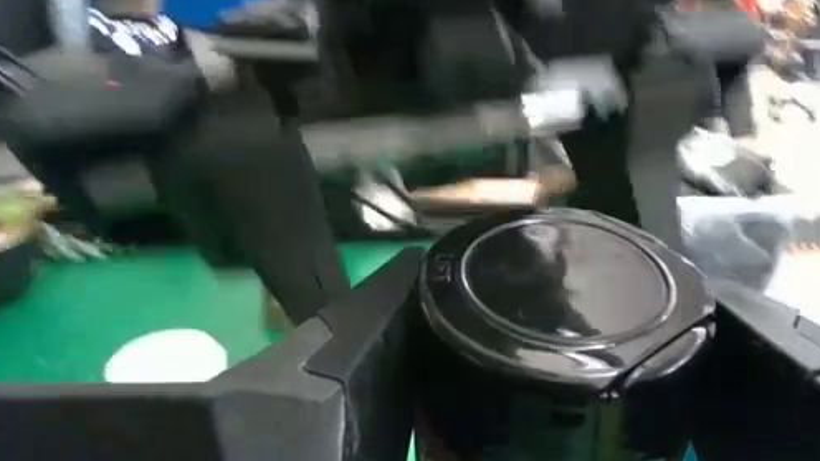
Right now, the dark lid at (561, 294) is three centimetres from the gripper tips.
